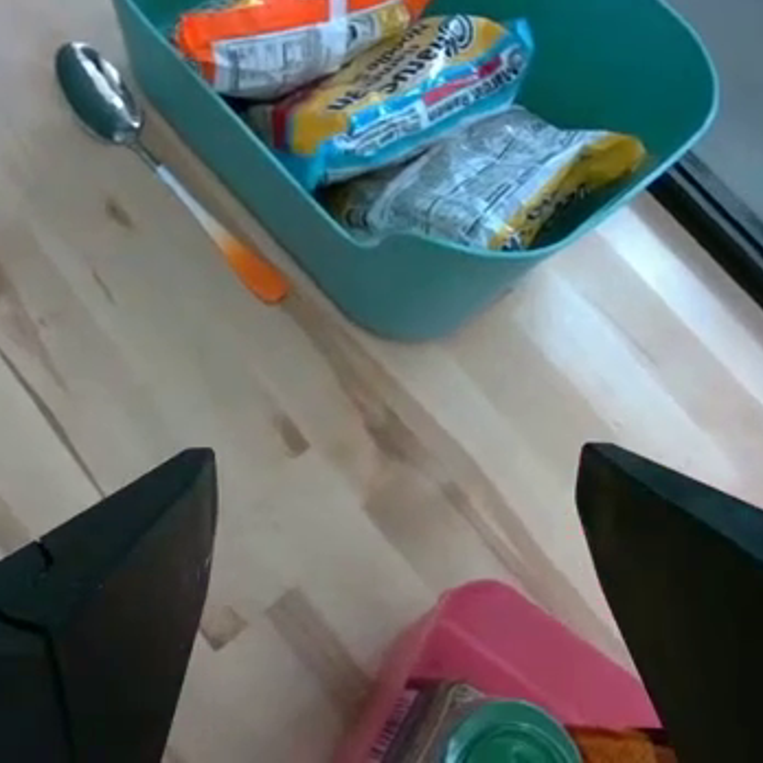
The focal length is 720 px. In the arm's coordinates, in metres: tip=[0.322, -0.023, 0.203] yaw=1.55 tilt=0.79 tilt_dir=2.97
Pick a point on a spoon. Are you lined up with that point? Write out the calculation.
Spoon: at (99, 97)
Spot straight below the gripper: (297, 610)
Error right in the picture: about -0.111 m
Error up in the picture: about 0.242 m
Picture right, in the arm's axes = (cos(yaw), sin(yaw)) = (cos(1.55), sin(1.55)) = (0.021, 1.000)
Picture up, in the arm's axes = (-sin(yaw), cos(yaw)) = (-1.000, 0.021)
Move = error right * picture right + error up * picture up = -0.111 * (0.021, 1.000) + 0.242 * (-1.000, 0.021) = (-0.244, -0.106) m
Target = tip + move = (0.322, -0.023) + (-0.244, -0.106) = (0.078, -0.129) m
Length of the move = sqrt((-0.244)^2 + (-0.106)^2) = 0.266 m
Lined up (within 0.02 m)? 0.266 >= 0.02, so no
